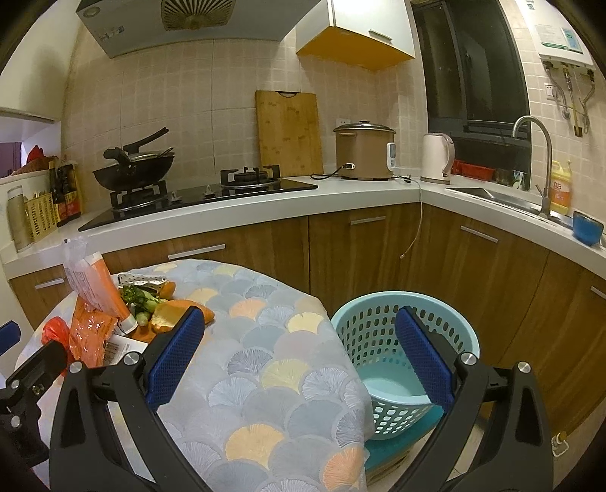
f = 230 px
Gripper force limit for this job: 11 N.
What's the distance from my viewpoint to the light-blue basket at <378, 340>? Roughly is fine. Use a full sentence.
The image puts the light-blue basket at <378, 340> at a depth of 483 millimetres.
please estimate depth for point <285, 324>
Roughly is fine. Tell me briefly.
The depth of point <285, 324> is 315 millimetres.
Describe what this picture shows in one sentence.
A robot's or hand-held gripper's dark jaws with blue pads reach into a kitchen with a cloth-covered table holding food, a plastic basket, and a counter with a stove, cooker, kettle and sink.
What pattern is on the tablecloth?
It has overlapping fan or scallop shapes in grey, blue, yellow and peach.
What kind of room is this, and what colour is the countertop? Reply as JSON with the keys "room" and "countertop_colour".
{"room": "kitchen", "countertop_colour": "white"}
The light-blue basket at <378, 340> is how far from point <308, 184>? Roughly is fine. Use a full sentence.
A straight line from point <308, 184> to the light-blue basket at <378, 340> would be 484 millimetres long.
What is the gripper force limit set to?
11 N
